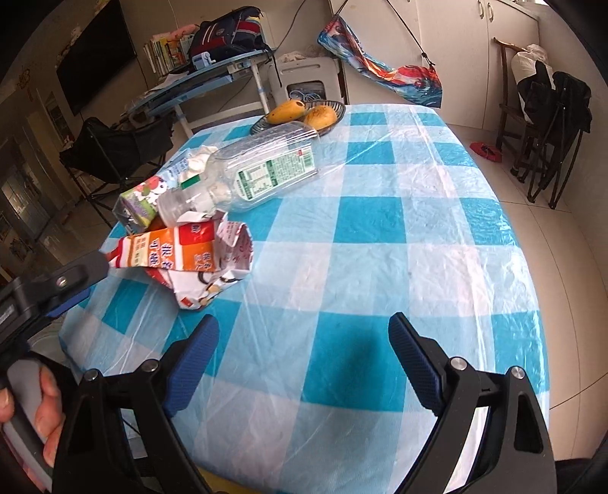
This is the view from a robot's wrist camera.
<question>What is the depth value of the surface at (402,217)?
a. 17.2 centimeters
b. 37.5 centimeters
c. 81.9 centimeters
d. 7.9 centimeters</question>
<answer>a.</answer>
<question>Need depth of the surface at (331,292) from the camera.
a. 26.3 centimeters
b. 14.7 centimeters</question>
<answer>b.</answer>
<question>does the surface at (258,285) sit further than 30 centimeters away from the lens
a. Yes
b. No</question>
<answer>b.</answer>
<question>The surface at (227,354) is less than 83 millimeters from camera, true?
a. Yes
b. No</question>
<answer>b.</answer>
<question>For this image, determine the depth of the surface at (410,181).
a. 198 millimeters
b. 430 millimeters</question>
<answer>a.</answer>
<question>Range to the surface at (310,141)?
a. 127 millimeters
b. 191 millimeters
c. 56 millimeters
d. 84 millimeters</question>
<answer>b.</answer>
